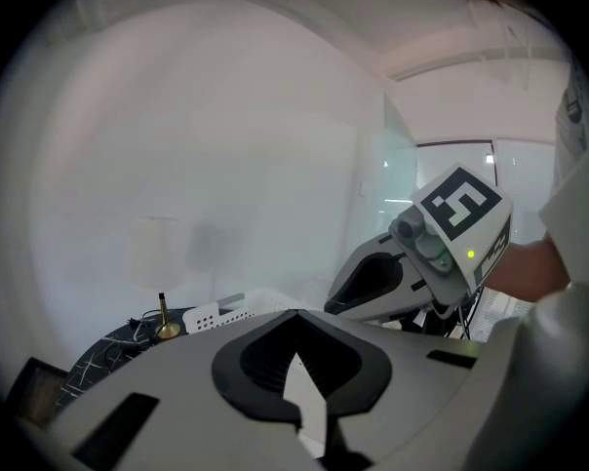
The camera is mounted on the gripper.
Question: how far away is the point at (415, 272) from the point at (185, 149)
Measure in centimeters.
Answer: 67.9

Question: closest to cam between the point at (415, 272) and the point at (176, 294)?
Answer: point at (415, 272)

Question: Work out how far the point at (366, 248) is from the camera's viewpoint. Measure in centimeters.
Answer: 16.4

